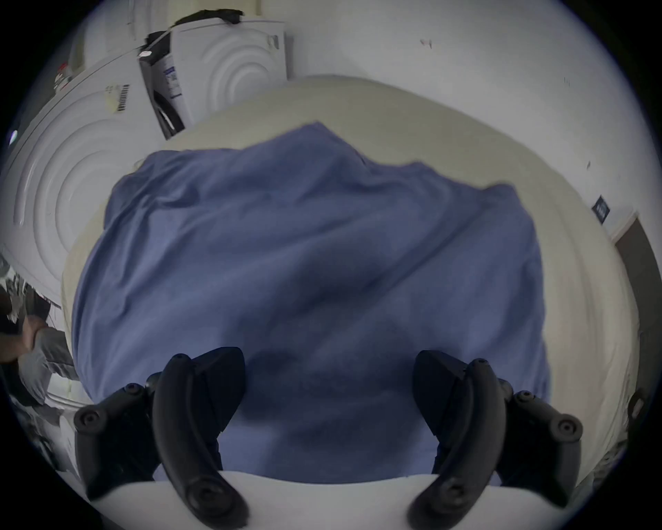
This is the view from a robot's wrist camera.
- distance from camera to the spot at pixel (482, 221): 15.1 cm
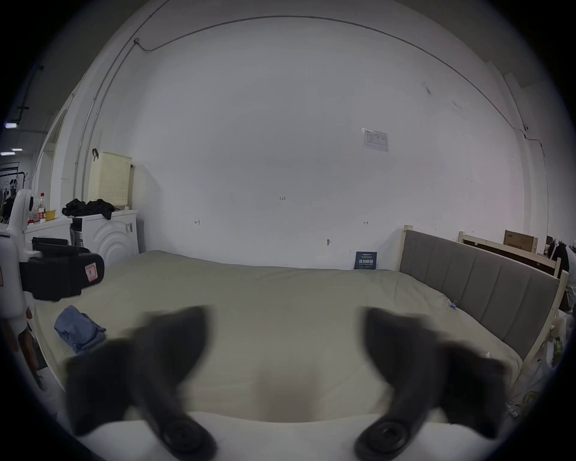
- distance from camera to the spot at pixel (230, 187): 114.0 cm
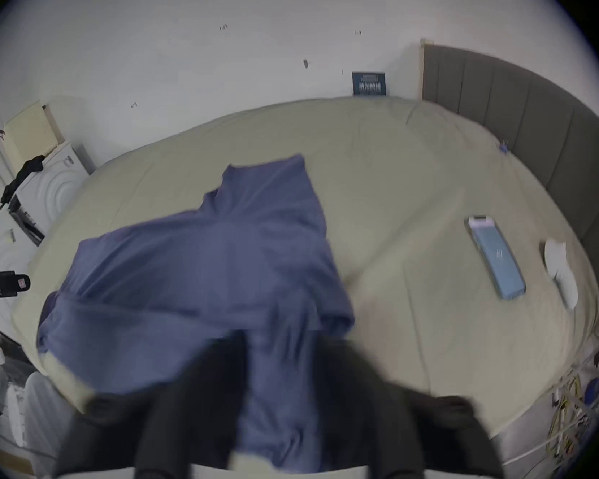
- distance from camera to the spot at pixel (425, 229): 26.9 cm
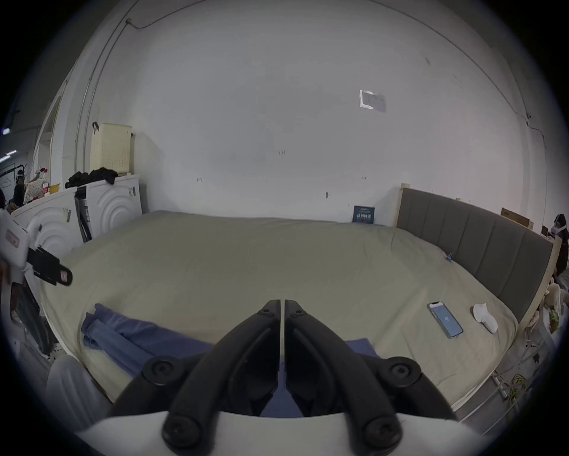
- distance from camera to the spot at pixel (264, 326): 7.4 cm
